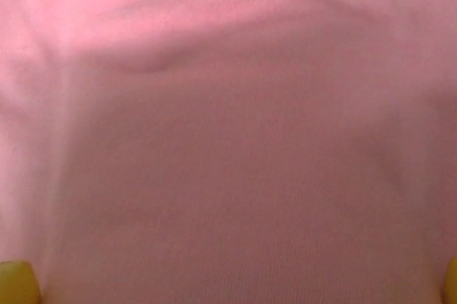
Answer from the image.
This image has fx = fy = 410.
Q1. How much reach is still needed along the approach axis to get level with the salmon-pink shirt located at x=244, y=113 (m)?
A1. 0.03 m.

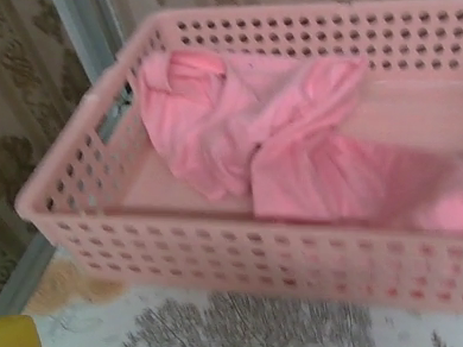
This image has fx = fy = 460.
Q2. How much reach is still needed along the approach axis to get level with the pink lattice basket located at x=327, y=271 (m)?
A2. 0.14 m.

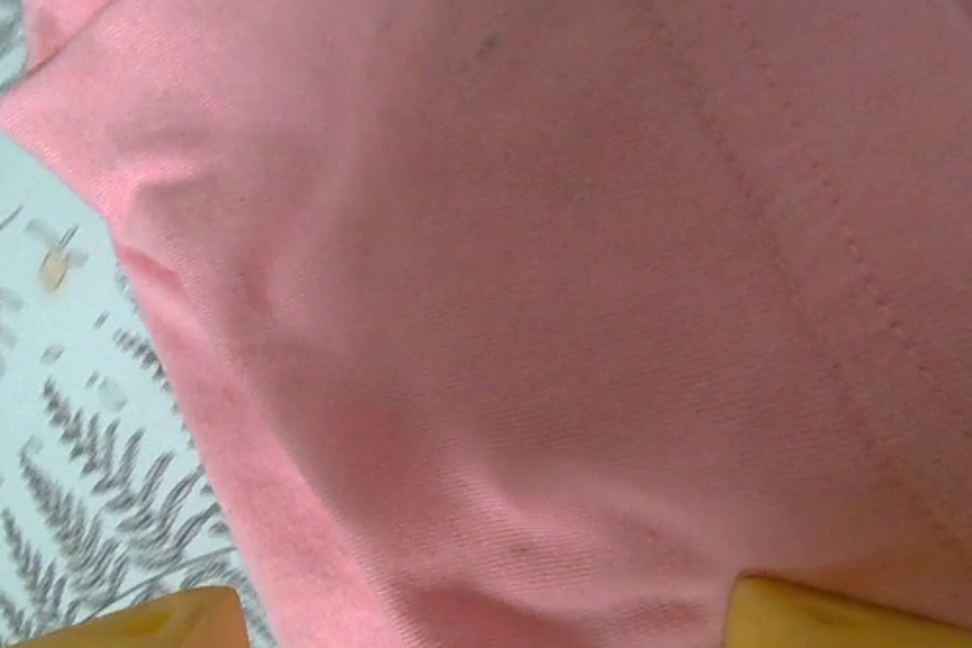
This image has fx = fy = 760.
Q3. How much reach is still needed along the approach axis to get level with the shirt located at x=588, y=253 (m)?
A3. 0.02 m.

